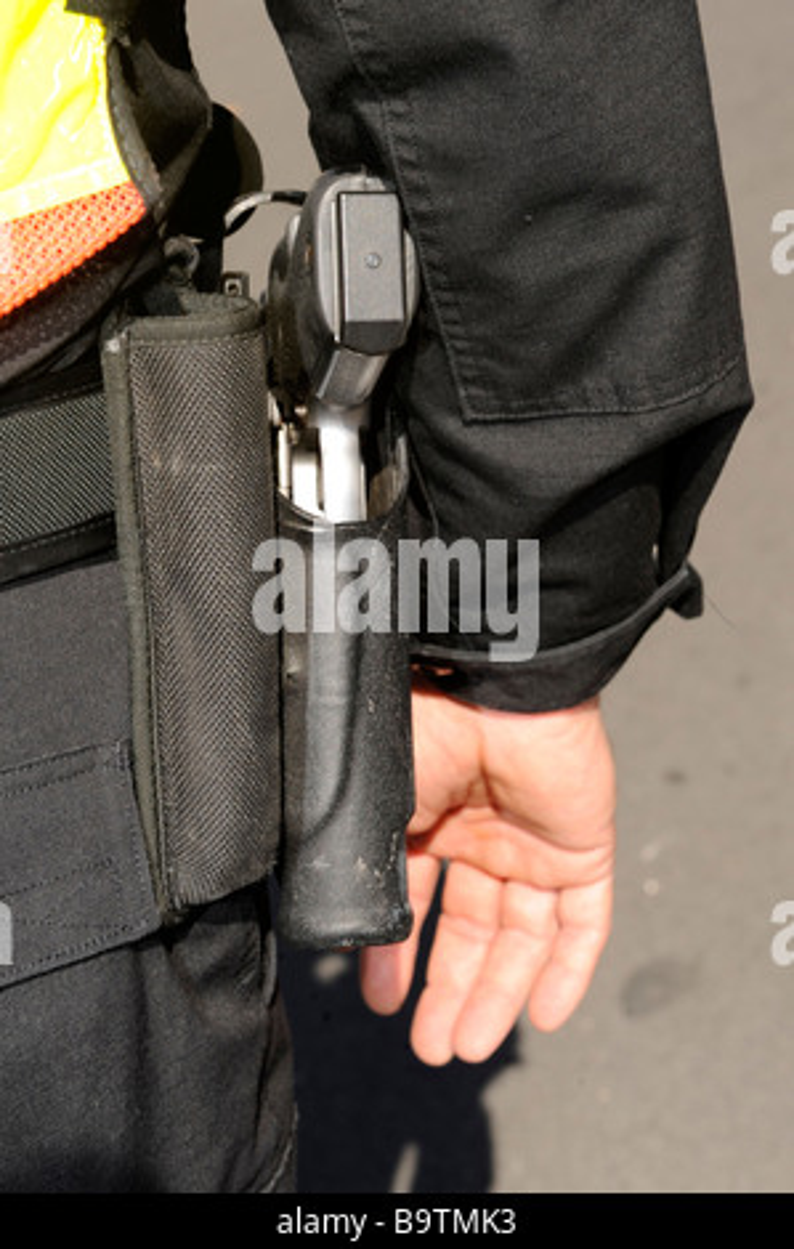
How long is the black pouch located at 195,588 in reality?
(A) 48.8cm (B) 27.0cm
B

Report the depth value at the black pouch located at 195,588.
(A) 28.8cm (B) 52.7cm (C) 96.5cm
C

